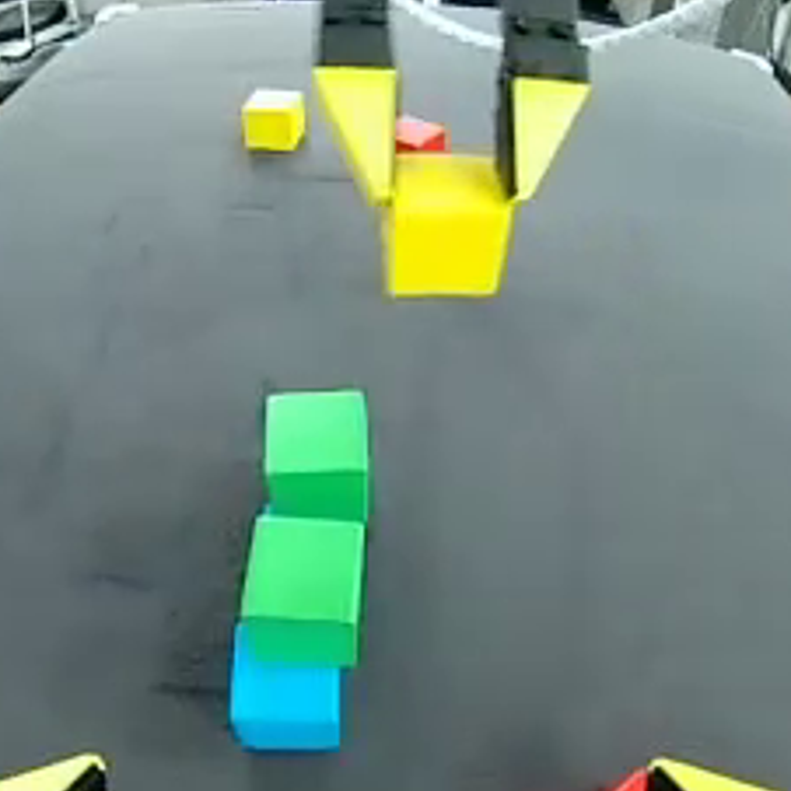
Query: Judging by the image, how wide do you think the green cube located at (x=306, y=565) is? Tell me briefly.
Result: Somewhere near 0.029 m.
Query: The green cube located at (x=306, y=565) — depth? Answer in a sentence.
Result: The depth is 0.194 m.
